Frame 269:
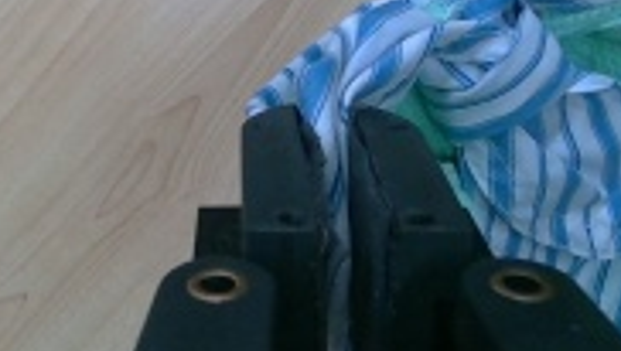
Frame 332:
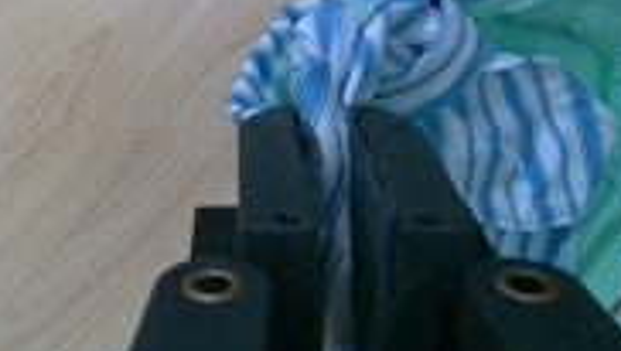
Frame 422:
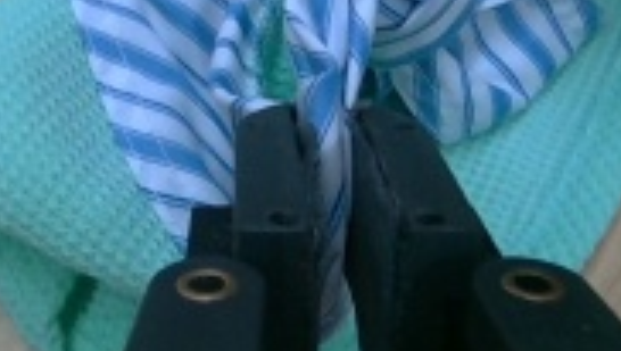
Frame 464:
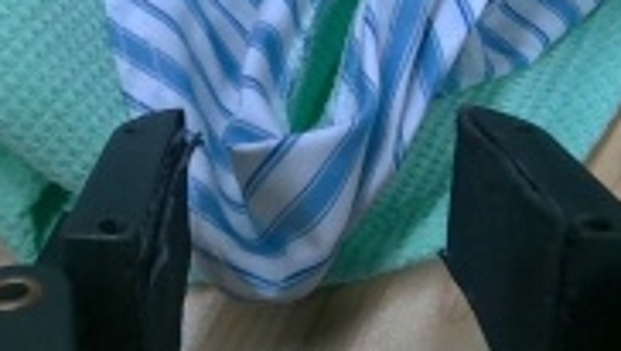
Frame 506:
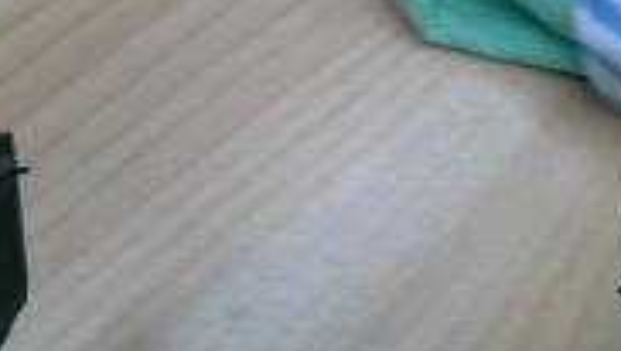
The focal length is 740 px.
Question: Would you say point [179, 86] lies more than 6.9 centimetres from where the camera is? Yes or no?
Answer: yes

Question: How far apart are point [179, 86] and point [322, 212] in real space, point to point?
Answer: A straight line from point [179, 86] to point [322, 212] would be 4.2 centimetres long.

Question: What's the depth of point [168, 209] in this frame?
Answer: Point [168, 209] has a depth from the camera of 14.6 centimetres.

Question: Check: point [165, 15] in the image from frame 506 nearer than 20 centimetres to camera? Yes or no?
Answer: yes

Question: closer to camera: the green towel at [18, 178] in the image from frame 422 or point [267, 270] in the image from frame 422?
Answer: For the green towel at [18, 178] in the image from frame 422 versus point [267, 270] in the image from frame 422, closer to the camera is point [267, 270] in the image from frame 422.

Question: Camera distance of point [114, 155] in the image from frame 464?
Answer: The estimated depth of point [114, 155] in the image from frame 464 from the camera is 8.6 centimetres.

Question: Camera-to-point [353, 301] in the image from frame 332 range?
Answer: Point [353, 301] in the image from frame 332 sits 9.5 centimetres from the camera.

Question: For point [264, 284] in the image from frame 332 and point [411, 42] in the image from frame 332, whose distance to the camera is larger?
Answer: Looking at point [264, 284] in the image from frame 332 and point [411, 42] in the image from frame 332, the one further back is point [411, 42] in the image from frame 332.

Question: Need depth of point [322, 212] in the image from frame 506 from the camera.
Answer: The picture puts point [322, 212] in the image from frame 506 at a depth of 14.8 centimetres.

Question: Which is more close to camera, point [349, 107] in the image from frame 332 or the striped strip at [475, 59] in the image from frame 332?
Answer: Of the two, point [349, 107] in the image from frame 332 and the striped strip at [475, 59] in the image from frame 332, the one nearest the camera is point [349, 107] in the image from frame 332.

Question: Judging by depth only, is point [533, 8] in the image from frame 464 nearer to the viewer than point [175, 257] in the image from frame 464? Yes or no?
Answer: no

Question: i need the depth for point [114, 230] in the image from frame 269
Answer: Point [114, 230] in the image from frame 269 appears at a camera distance of 27.2 centimetres.

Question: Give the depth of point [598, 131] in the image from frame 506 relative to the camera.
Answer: The range from the camera to point [598, 131] in the image from frame 506 is 15.8 centimetres.

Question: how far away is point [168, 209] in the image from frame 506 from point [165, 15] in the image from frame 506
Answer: The vector from point [165, 15] in the image from frame 506 to point [168, 209] in the image from frame 506 has a length of 4.7 centimetres.

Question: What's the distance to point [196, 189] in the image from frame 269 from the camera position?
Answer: The camera is separated from point [196, 189] in the image from frame 269 by 27.6 centimetres.

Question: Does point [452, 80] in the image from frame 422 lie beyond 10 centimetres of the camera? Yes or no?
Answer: yes

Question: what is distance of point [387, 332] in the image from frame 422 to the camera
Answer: In camera coordinates, point [387, 332] in the image from frame 422 has a depth of 7.9 centimetres.

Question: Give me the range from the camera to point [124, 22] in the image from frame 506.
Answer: The distance between the lens and point [124, 22] in the image from frame 506 is 16.4 centimetres.

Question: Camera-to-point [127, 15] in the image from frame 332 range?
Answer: The camera is separated from point [127, 15] in the image from frame 332 by 27.8 centimetres.

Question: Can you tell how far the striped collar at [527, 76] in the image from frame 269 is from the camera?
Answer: The depth of the striped collar at [527, 76] in the image from frame 269 is 11.0 centimetres.

